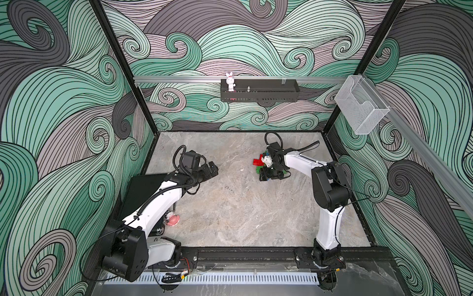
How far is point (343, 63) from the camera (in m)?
0.925
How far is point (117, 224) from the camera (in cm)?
42.2
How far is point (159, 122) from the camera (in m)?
1.224
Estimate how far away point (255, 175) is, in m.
1.014
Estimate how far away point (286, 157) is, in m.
0.713
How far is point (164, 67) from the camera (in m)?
0.937
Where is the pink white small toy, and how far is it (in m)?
(171, 219), 0.827 m
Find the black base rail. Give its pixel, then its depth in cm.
(336, 255), 65.2 cm
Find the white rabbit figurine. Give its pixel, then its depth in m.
(230, 80), 0.907 m
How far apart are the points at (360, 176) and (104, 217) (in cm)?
126.4
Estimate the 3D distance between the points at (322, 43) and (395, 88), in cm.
36.9
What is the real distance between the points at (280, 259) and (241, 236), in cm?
18.9
